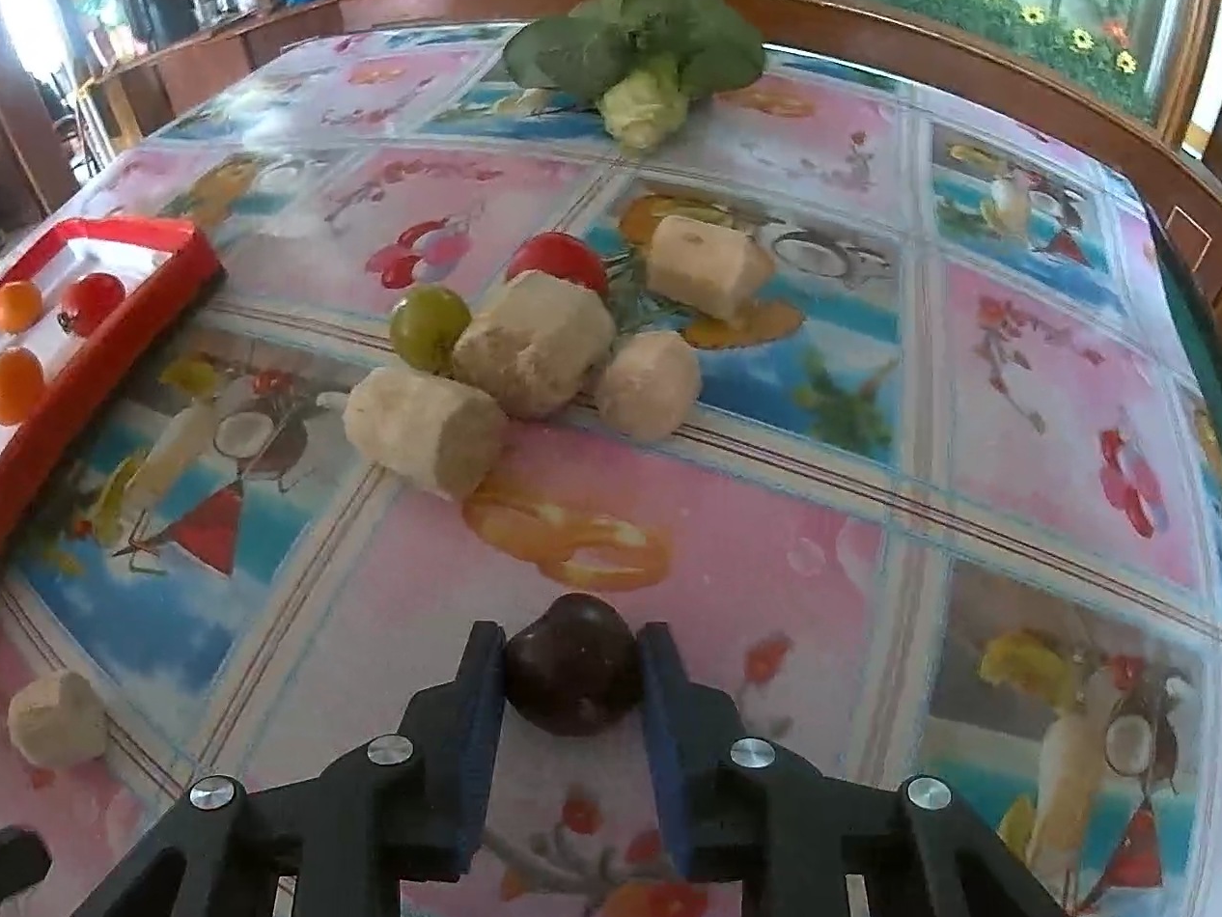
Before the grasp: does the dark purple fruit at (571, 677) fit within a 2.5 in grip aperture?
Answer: Yes.
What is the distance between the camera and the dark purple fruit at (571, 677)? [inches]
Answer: Approximately 4.2 in.
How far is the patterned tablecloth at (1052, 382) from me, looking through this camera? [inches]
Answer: Approximately 6.5 in.
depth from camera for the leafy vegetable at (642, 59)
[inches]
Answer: Approximately 9.0 in.
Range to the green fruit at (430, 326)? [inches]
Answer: Approximately 6.3 in.
